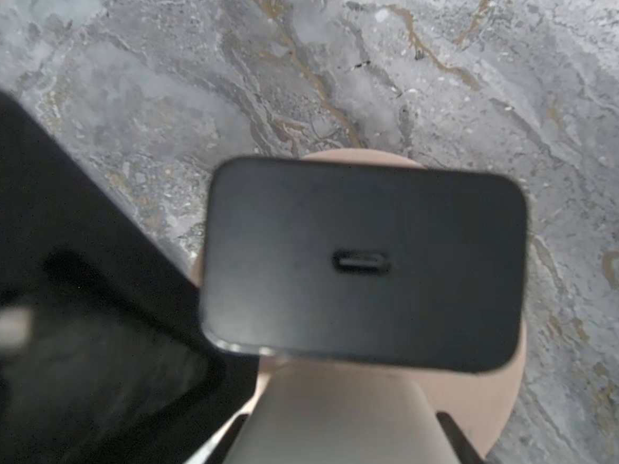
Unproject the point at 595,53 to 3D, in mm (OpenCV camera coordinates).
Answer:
(109, -63, 124)

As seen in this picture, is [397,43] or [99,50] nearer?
[397,43]

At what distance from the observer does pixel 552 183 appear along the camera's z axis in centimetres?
12.3

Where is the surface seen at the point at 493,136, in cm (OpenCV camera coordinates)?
(7.0, -3.4, 12.8)

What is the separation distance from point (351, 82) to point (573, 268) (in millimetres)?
106

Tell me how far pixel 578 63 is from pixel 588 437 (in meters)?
0.129

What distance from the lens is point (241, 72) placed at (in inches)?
5.77

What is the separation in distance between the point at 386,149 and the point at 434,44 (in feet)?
0.141

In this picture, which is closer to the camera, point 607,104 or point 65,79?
point 607,104

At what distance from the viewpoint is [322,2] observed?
0.469ft

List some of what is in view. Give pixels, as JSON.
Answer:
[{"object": "black plug", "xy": [364, 264]}]

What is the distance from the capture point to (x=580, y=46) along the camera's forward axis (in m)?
0.125

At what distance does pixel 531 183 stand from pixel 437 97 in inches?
1.84

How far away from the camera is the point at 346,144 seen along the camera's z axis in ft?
0.452

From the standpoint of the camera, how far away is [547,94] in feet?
0.413

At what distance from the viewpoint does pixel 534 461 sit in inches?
4.65

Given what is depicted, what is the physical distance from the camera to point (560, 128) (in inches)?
4.89
